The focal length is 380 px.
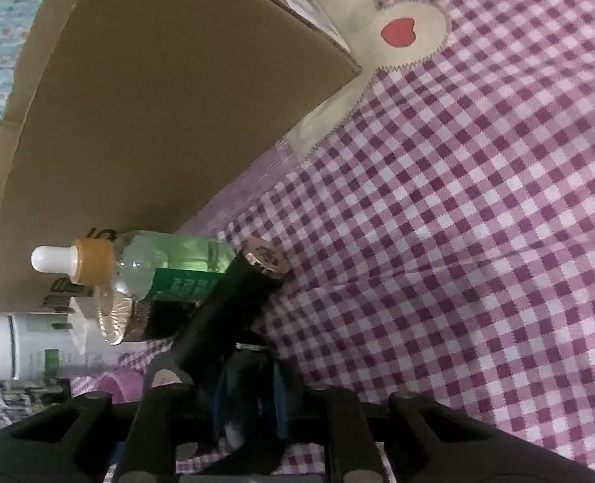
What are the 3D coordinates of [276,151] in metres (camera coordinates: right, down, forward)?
(-0.009, -0.042, 0.177)

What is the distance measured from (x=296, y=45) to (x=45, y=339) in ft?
0.818

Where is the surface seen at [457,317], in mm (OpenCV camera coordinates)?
(51, 23, 114)

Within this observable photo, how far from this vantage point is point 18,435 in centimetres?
5.5

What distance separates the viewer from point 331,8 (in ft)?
0.542

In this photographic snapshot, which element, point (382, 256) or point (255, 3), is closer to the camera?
point (255, 3)

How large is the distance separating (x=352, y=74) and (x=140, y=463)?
0.152 meters

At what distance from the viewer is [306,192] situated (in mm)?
164

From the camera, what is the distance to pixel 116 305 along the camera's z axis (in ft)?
0.609

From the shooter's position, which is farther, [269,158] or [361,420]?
[269,158]

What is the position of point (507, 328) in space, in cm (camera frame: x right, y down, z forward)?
(6.5, 2.5, 10.3)

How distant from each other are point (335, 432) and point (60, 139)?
0.137 meters

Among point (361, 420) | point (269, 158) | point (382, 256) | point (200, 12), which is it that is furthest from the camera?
point (269, 158)

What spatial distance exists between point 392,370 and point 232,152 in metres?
0.117

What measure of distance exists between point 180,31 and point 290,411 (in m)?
0.116

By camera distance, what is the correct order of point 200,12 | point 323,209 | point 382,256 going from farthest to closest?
point 323,209 > point 382,256 > point 200,12

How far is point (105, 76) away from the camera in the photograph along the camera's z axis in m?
0.109

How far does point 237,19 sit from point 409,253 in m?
0.096

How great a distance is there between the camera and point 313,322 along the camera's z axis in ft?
0.494

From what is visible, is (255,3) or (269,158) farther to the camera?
(269,158)

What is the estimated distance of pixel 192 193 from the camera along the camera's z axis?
0.642ft

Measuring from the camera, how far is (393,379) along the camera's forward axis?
12.6 centimetres

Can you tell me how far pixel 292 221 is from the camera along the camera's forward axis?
0.167m
